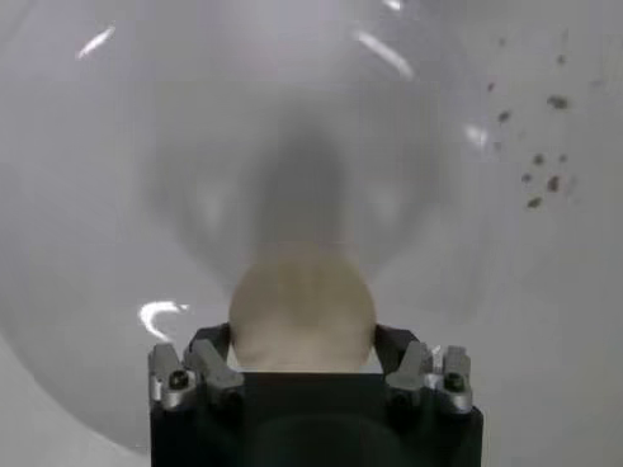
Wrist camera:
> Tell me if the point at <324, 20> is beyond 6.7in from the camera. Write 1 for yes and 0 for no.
1
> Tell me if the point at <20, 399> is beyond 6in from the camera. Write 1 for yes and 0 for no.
1
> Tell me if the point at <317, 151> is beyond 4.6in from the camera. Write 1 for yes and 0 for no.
1
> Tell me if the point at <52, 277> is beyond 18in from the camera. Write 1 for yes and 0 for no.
0
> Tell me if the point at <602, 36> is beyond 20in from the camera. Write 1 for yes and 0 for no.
0
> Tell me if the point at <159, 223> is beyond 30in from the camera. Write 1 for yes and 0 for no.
0
